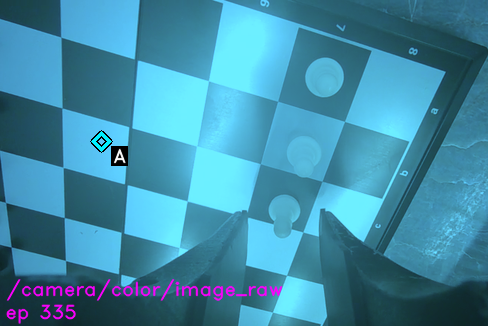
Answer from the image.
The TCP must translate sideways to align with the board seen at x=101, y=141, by 8.8 centimeters left.
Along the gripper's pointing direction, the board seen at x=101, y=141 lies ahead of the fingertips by 3.2 centimeters.
